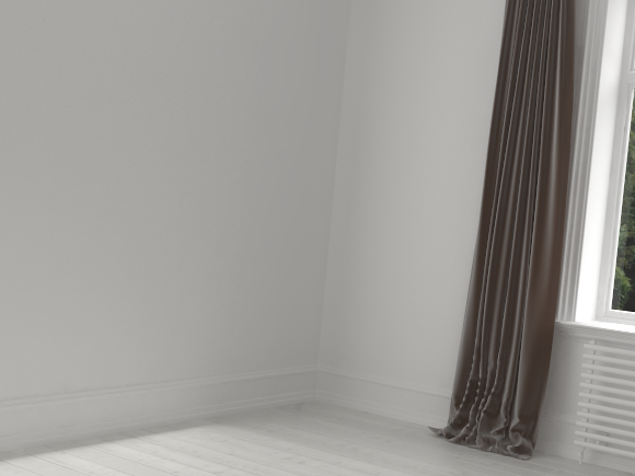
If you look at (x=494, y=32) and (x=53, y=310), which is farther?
(x=494, y=32)

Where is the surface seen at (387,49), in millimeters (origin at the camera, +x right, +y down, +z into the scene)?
(398, -1078, 5590)

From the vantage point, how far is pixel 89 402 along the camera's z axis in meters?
4.37

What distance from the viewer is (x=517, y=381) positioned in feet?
16.1

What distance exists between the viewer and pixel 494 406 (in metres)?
4.95

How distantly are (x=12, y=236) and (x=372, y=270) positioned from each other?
2260 mm

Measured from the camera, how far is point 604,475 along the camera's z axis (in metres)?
4.55

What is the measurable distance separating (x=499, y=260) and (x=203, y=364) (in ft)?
5.30

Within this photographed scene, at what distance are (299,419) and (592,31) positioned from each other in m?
2.50

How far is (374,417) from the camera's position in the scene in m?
5.42

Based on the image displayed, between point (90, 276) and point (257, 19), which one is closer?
point (90, 276)

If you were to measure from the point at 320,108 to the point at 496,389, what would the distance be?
6.15 feet

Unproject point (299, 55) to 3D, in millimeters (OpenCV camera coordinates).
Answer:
(-100, -1012, 5401)

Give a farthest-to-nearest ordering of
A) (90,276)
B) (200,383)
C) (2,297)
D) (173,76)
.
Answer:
(200,383) → (173,76) → (90,276) → (2,297)

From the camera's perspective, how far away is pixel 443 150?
17.5ft

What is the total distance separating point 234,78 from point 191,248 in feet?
2.99

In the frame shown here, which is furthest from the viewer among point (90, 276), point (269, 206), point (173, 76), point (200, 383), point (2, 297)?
point (269, 206)

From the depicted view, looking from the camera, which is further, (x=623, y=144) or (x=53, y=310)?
(x=623, y=144)

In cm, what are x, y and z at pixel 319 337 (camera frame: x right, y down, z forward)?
(1, 60, 579)

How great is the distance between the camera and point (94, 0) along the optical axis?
13.9 feet

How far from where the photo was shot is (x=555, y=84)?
488cm

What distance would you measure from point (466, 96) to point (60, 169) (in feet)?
7.43

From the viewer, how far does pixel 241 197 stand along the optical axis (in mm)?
5109
